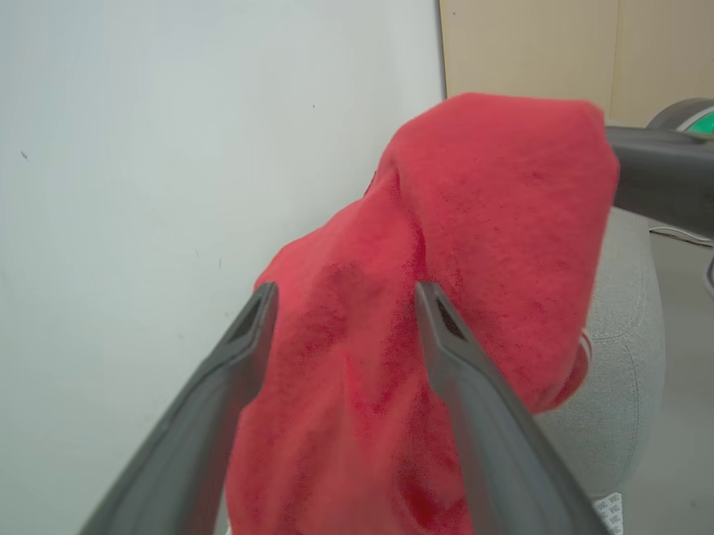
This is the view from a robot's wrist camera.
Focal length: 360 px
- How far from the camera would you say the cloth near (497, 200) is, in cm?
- ~11.6 centimeters.
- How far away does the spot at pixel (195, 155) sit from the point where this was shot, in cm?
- ~56.4 centimeters.
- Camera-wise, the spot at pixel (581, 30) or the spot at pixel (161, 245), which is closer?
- The spot at pixel (161, 245).
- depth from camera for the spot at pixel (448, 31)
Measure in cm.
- ~118.8 centimeters.
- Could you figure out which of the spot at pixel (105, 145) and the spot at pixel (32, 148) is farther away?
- The spot at pixel (105, 145).
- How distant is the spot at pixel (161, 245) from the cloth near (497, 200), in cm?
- ~52.4 centimeters.
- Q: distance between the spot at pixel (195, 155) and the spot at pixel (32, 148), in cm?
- ~21.7 centimeters.
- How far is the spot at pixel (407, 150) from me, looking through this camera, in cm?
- ~12.9 centimeters.
